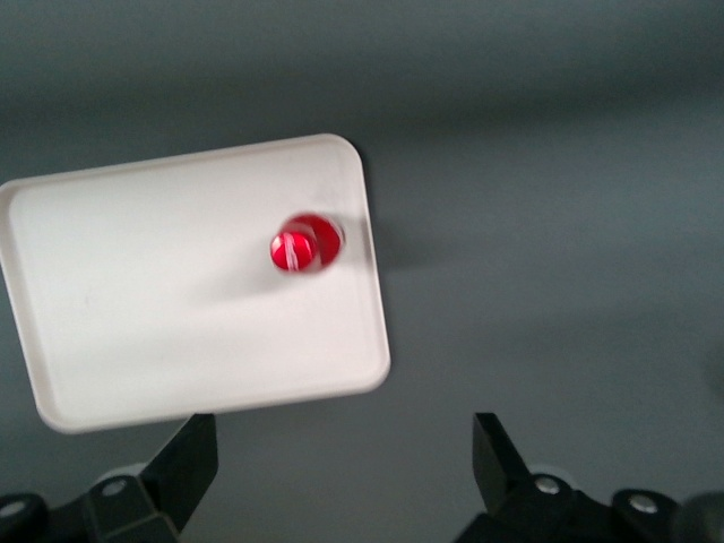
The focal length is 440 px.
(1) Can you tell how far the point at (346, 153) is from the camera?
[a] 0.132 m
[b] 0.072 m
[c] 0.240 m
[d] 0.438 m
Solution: d
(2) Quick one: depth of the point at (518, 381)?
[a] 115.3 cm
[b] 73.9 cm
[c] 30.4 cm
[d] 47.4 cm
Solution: d
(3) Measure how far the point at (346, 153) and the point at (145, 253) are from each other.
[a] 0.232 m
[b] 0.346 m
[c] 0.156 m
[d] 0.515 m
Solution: a
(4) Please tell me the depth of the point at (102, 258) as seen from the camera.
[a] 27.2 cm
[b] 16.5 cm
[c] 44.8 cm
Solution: c
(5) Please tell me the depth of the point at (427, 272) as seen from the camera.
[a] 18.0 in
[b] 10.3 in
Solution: a
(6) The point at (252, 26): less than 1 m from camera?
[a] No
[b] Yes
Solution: b
